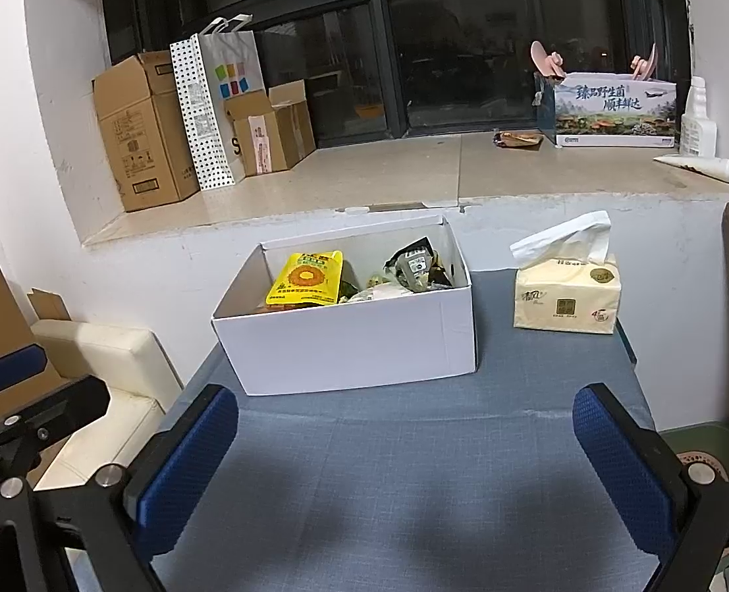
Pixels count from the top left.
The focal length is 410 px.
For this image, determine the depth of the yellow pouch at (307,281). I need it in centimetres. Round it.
51 centimetres

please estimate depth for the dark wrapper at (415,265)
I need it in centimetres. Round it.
54 centimetres

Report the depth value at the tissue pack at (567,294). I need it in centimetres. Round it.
44 centimetres

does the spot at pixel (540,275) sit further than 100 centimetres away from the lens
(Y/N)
N

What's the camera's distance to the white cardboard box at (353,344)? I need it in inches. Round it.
17 inches

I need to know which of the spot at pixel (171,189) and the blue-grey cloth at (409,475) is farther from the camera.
the spot at pixel (171,189)

